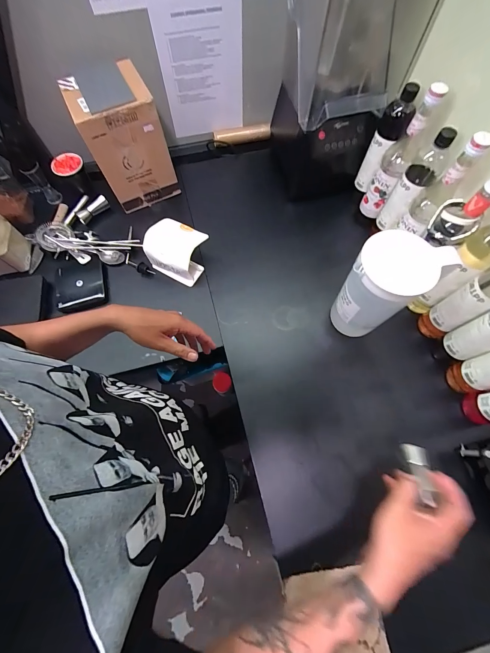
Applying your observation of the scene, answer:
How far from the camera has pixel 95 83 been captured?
24.74 inches

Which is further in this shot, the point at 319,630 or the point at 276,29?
the point at 276,29

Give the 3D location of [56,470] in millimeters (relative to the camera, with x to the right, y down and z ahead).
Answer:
(-136, 104, 202)

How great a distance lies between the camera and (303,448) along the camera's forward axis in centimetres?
56.9

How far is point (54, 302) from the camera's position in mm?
686

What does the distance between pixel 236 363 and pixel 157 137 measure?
0.56m

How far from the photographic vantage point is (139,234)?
84.1 cm

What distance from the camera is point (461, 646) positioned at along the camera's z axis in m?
0.46

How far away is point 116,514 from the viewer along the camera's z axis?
8.62 inches

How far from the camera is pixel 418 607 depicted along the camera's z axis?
1.600ft

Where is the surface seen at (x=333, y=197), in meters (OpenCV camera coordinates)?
(0.259, -0.378, 0.823)

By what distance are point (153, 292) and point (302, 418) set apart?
467 millimetres

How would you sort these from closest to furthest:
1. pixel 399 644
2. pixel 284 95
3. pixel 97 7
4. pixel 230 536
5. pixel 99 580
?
pixel 99 580 → pixel 399 644 → pixel 97 7 → pixel 284 95 → pixel 230 536

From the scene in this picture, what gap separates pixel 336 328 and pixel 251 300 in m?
0.22

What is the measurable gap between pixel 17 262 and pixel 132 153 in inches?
15.32

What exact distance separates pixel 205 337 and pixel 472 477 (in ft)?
2.01

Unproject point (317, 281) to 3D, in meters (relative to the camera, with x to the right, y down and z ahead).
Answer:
(0.184, -0.113, 0.707)

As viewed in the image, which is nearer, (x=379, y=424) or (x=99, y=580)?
(x=99, y=580)

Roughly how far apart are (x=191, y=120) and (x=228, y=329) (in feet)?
2.18

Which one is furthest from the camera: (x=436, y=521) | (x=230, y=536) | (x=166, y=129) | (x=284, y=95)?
(x=230, y=536)

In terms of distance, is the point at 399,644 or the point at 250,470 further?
the point at 250,470

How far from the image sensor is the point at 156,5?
589mm

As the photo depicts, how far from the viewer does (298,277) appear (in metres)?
0.72
